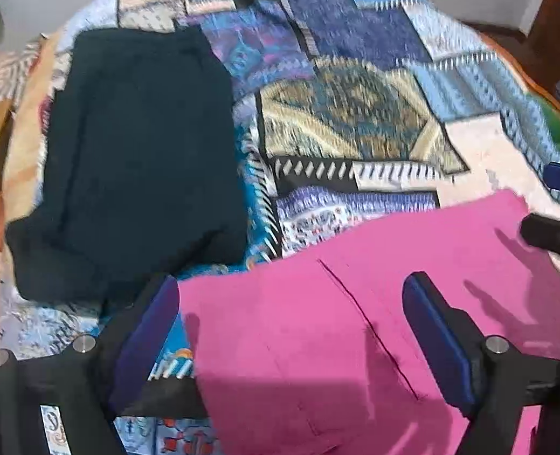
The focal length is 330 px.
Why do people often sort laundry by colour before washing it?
Sorting helps stop dye from dark or bright clothes from staining lighter ones.

Camera distance of point (x=379, y=320)? I need it in millimetres. Digits only.
181

What depth does the camera see point (x=61, y=197) at? I need it in millimetres. Digits only.
275

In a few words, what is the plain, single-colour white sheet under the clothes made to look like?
It's not plain white; it's multicoloured patchwork.

Looking from the camera, how much further away is the patchwork bedspread seen at (x=359, y=110) than the pink pants seen at (x=375, y=342)? I need it in millimetres. Digits only.
149

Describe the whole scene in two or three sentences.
A pink piece of fabric and a folded black piece of fabric lie on a colourful patchwork cover with many different patterns. Two dark gripper fingers reach in from the lower part of the view, above the fabric.

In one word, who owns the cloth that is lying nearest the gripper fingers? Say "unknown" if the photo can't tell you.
Unknown

Depth reading at point (x=403, y=182)? I need it in millimetres. Digits only.
296

